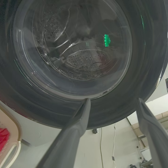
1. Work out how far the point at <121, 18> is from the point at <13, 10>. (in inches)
About 10 inches
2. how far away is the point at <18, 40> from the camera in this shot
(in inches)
About 13 inches
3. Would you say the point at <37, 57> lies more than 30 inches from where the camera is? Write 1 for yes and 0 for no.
0
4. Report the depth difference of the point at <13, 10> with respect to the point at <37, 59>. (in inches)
About -3 inches
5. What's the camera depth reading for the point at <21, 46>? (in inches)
About 14 inches
